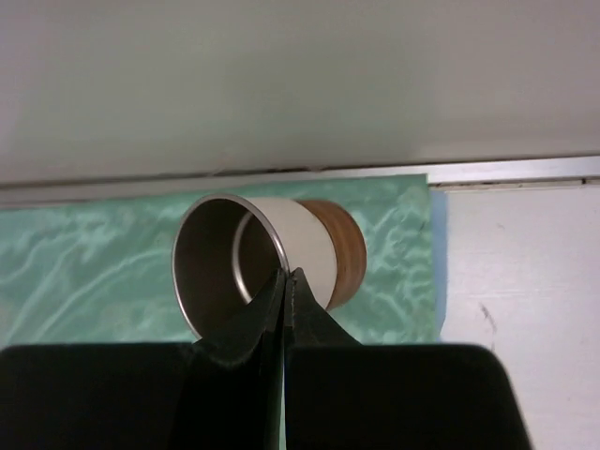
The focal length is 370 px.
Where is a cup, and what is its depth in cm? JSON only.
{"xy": [234, 239], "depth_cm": 19.9}
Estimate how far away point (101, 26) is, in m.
0.24
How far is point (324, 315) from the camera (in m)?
0.09
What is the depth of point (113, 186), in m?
0.45
